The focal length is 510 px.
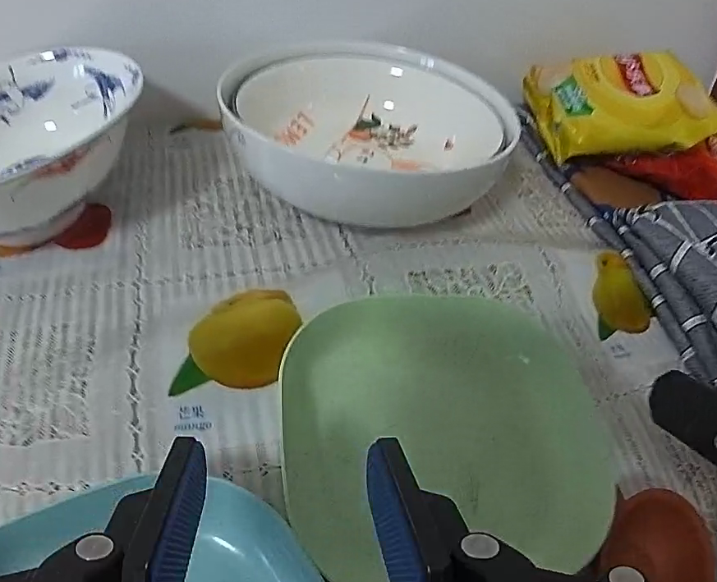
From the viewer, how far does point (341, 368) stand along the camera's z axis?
239 millimetres

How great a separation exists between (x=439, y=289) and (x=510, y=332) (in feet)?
0.156

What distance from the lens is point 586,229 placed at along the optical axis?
35.7 cm

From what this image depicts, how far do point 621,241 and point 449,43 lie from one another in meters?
0.220

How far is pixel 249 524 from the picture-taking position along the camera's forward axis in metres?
0.157

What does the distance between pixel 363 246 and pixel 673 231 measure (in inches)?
8.22

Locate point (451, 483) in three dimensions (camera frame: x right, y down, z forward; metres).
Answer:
(0.043, 0.083, 0.209)

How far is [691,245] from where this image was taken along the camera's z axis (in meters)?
0.277

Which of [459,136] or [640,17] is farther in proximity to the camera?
[640,17]

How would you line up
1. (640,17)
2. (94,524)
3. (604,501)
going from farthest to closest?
(640,17) → (604,501) → (94,524)

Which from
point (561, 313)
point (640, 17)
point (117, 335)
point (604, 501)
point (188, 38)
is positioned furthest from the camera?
point (640, 17)

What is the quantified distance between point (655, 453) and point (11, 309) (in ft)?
1.199

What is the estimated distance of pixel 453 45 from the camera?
40.6 centimetres

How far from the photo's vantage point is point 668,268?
28.8cm

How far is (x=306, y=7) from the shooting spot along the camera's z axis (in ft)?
1.145

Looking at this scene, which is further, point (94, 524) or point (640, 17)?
point (640, 17)

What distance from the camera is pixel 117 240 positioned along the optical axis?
28.0cm

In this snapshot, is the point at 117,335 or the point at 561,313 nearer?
the point at 117,335

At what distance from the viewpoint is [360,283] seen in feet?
0.887

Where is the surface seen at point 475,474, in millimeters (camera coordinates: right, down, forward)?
(55, 81, 213)

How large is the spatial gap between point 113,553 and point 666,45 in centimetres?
64.5

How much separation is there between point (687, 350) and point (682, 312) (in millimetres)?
24

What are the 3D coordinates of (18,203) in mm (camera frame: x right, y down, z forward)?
(-170, -48, 212)
